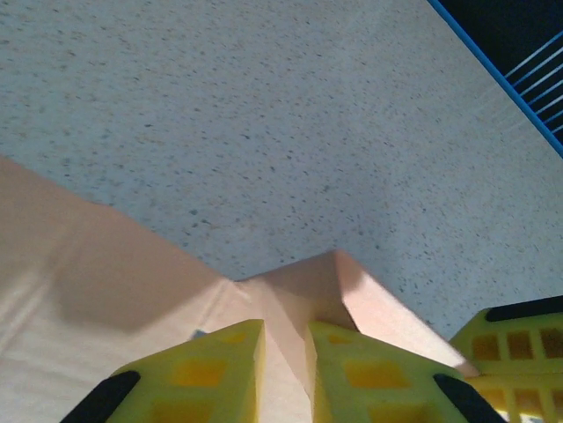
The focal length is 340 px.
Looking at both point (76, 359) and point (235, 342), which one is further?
point (76, 359)

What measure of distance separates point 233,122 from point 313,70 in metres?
0.119

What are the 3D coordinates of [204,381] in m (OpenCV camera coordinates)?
(-0.016, 0.035, 0.071)

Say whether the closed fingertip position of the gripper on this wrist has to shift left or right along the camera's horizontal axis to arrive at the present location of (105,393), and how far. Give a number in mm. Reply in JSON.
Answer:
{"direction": "left", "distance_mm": 31}

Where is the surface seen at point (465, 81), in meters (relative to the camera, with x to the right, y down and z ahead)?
(0.249, -0.175, 0.459)

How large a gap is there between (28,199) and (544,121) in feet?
2.136

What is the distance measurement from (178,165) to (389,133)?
213 mm

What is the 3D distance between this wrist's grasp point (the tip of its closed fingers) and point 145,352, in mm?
117

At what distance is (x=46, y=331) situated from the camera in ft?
0.536

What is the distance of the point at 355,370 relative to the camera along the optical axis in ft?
0.228

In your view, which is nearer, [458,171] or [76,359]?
[76,359]

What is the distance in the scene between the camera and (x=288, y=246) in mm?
239

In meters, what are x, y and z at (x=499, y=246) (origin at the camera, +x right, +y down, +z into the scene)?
(0.215, 0.035, 0.336)

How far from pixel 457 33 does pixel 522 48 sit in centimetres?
9.3

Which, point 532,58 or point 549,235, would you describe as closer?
point 549,235

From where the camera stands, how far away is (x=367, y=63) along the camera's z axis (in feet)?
1.242

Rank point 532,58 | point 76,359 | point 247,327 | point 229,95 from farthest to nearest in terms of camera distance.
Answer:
point 532,58 → point 229,95 → point 76,359 → point 247,327

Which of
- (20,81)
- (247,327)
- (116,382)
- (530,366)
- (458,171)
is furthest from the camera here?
(458,171)

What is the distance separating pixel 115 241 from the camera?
0.193m

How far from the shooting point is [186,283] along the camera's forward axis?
200mm

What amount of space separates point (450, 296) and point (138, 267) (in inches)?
9.48

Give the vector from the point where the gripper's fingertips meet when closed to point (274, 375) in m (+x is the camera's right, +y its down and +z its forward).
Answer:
(-0.006, 0.061, 0.105)

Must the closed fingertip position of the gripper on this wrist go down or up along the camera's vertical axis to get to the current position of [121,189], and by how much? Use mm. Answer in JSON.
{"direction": "up", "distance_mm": 47}

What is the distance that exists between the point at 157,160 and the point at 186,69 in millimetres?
90

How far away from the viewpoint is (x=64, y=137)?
208 millimetres

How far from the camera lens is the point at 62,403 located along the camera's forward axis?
0.509 feet

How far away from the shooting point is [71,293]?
174 mm
